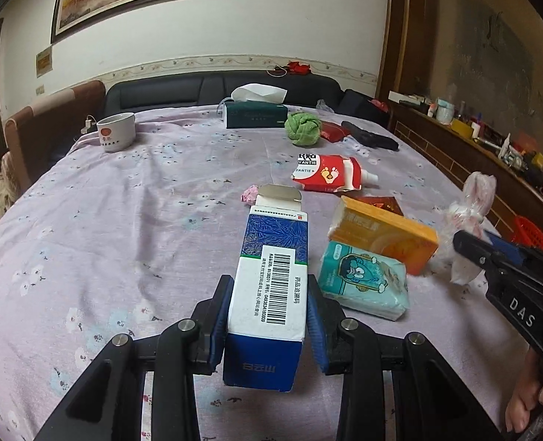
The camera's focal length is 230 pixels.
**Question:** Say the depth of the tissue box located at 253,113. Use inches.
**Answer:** Close to 19 inches.

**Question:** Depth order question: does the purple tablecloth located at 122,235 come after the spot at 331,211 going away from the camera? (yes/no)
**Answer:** no

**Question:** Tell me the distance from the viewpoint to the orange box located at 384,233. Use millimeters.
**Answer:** About 175 millimeters from the camera.

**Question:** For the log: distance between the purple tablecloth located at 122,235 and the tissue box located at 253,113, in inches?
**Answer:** About 15 inches, straight-line.

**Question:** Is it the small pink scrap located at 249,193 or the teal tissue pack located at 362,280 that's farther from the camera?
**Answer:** The small pink scrap.

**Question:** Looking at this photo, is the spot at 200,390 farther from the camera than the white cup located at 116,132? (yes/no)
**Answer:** no

